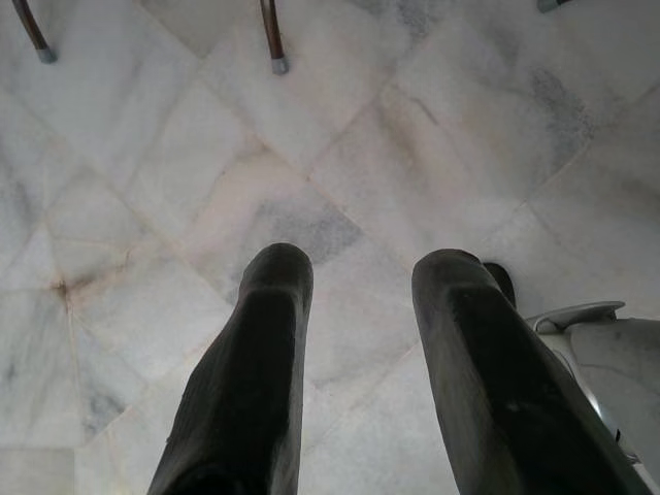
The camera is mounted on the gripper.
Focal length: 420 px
The pale tiled floor @ <361, 135> and point <634, 325>: which one is nearer to the camera? Going with point <634, 325>.
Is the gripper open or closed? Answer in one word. Open
Is point <107, 196> at less than 20 inches from the camera? nope
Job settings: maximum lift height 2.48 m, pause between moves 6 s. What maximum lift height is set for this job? The maximum lift height is set to 2.48 m.
Checking: how far is point <161, 344> from my camera right now (inches)? No need to be exact. Close to 29 inches.
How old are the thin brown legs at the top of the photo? The photo can't show that.
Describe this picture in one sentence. Two dark gripper fingers point out over a pale, marbled tile floor, with thin brown legs with grey tips at the top and a grey object at the lower right.
What's the distance from my viewpoint to point <521, 92> (inches)? No need to be exact. Roughly 24 inches from the viewpoint.
